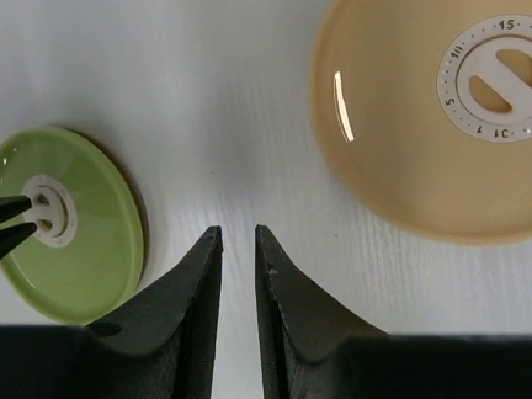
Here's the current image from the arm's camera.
In a y-up frame laid over the photo, is the y component of the offset vector from the green lid @ <76, 270> toward the tan lid @ <475, 70> negative or positive? -> Positive.
Should a gripper that must stay clear of the green lid @ <76, 270> avoid moving right from the tan lid @ <475, 70>, as seen by the camera? -> No.
Would the tan lid @ <475, 70> sit on the right once the photo is rotated through 180 degrees? -> No.
A laser rangefinder at the camera fires one pulse that strikes both the tan lid @ <475, 70> and the green lid @ <76, 270>. Does the reflection off the tan lid @ <475, 70> come back earlier? -> Yes.
